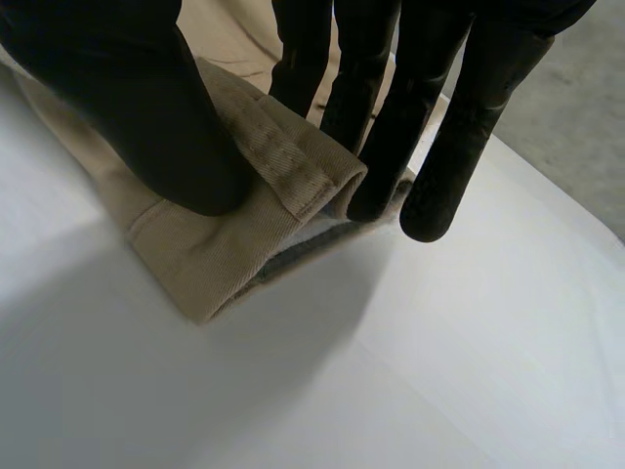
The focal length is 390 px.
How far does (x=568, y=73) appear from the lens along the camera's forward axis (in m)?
0.523

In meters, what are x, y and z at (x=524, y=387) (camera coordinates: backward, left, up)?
(-0.201, -0.114, -0.082)

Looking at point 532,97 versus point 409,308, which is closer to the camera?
point 409,308

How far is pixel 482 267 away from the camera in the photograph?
10.16 inches

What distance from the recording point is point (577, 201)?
0.578m

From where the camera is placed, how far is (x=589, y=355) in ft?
0.855

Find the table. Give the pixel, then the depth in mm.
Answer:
[469, 332], 203 mm

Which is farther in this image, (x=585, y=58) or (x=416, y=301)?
(x=585, y=58)

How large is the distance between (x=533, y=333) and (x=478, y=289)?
46mm

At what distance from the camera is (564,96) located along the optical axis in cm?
53.5

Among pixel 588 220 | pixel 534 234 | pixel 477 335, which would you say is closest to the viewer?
pixel 477 335

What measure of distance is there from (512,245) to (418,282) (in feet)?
0.514

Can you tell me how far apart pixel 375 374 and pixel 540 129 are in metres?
0.560

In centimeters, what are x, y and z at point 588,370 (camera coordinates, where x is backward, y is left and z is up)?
(-24.7, -18.1, -9.0)

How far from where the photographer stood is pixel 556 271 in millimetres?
329

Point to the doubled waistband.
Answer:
[284, 155]

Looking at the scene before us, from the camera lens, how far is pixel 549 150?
57.1 centimetres

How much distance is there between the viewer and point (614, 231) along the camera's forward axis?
574 millimetres

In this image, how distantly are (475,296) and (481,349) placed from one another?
0.121 ft
